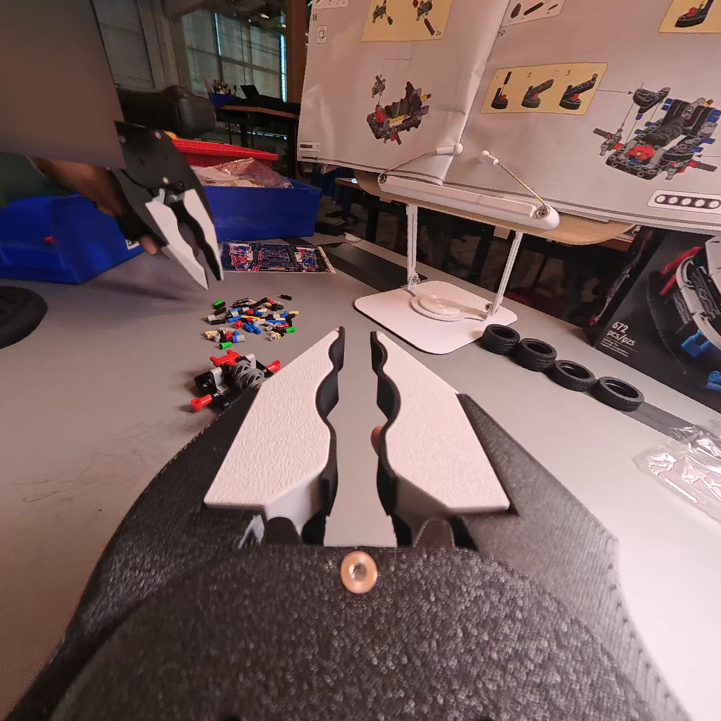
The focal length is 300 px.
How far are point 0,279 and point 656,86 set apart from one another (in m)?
0.727

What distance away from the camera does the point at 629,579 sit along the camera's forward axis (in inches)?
7.17

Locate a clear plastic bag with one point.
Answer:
[687,464]

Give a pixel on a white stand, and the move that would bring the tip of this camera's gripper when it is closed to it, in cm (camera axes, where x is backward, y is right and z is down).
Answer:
[437, 316], offset (-28.0, 11.0, -4.9)

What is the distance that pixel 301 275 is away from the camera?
1.715 feet

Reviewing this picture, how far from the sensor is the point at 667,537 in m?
0.207

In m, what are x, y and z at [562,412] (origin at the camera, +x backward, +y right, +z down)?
(-0.303, 0.202, 0.052)

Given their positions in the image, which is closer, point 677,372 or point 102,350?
point 102,350

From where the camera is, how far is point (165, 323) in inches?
13.72

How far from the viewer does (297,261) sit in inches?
22.76

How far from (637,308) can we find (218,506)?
0.497 metres

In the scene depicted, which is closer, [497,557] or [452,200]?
[497,557]

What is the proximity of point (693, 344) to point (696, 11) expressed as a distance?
0.296 meters

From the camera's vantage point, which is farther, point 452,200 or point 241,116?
point 241,116

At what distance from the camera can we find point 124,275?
1.440 ft

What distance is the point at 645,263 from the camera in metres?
0.366

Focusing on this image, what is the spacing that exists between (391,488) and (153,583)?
0.159ft

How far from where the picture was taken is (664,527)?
0.699 feet

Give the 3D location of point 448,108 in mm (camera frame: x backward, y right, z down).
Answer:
(-326, 95, -272)

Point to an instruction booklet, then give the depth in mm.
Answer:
(507,86), 301 mm
